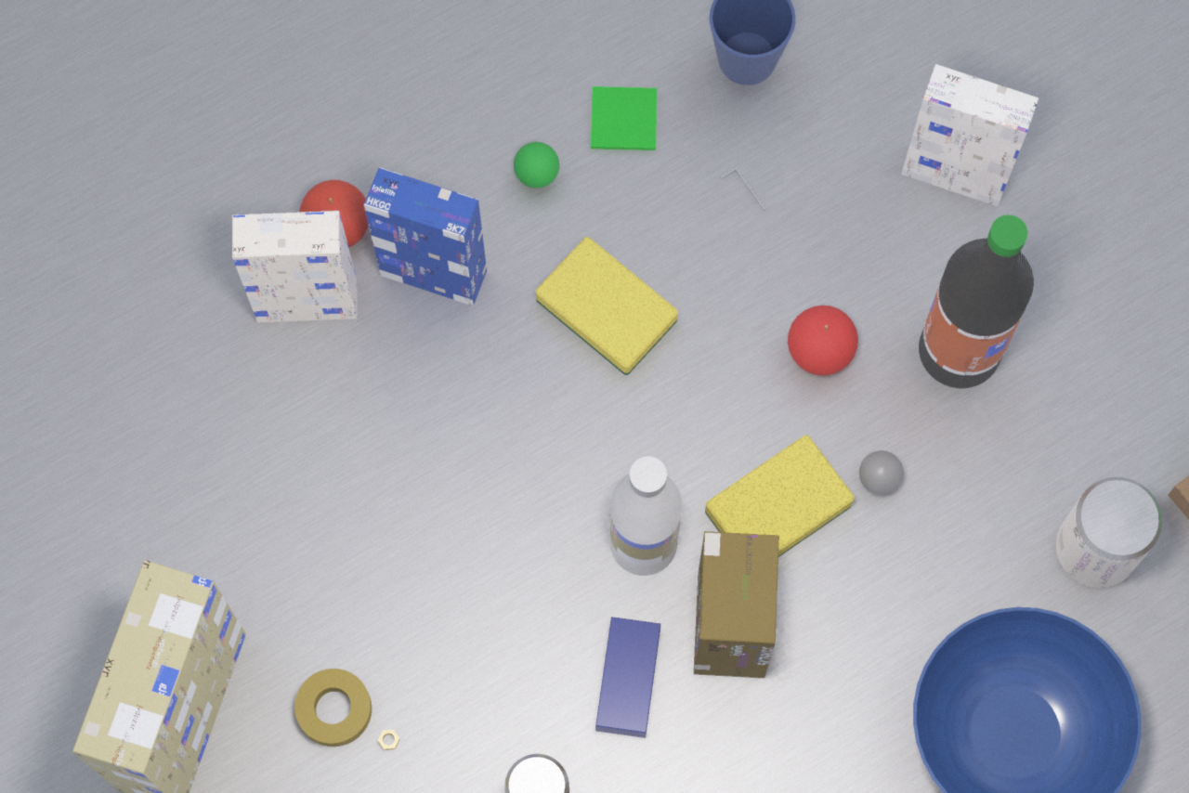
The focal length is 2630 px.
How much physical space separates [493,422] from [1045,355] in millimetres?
507

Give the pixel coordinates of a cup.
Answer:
[751,36]

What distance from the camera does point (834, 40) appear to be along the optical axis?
2.491m

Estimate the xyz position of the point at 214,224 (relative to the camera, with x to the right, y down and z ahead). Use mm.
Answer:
(-353, -160, 2438)

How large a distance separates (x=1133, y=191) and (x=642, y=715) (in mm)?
677

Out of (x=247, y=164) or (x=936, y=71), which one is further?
(x=247, y=164)

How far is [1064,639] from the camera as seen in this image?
89.74 inches

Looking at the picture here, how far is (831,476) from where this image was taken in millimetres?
2334

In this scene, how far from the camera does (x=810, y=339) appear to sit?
7.692ft

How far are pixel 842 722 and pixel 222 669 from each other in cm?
54.1

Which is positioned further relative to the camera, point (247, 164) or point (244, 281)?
point (247, 164)

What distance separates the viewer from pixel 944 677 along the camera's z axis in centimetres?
228.2

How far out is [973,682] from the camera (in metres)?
2.300

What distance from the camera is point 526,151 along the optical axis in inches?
95.07

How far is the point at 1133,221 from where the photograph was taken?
2.436m

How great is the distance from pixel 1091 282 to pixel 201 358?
2.686ft

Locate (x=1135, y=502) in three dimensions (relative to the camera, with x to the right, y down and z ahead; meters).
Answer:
(0.462, 0.091, 2.243)

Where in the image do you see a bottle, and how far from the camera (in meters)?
[645, 518], 2.183 meters
